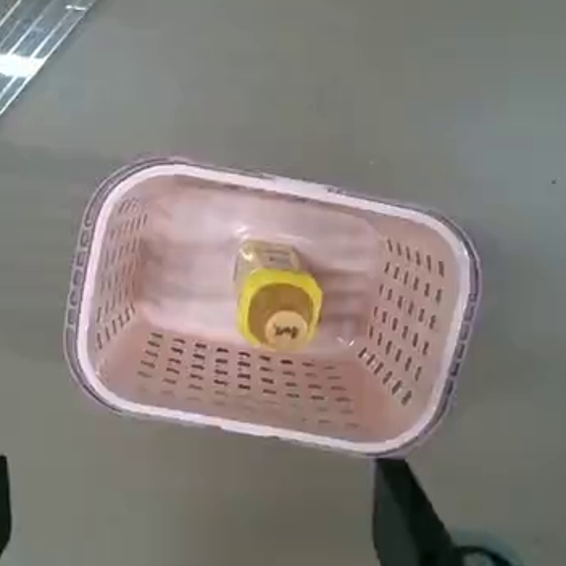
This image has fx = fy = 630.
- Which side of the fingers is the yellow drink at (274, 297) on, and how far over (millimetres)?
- Looks like 36 millimetres right.
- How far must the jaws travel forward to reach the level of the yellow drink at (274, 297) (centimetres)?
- Around 29.4 centimetres forward.
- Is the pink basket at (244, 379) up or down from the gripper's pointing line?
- The gripper should go down.
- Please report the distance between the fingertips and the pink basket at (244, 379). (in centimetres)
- 38.2 centimetres.
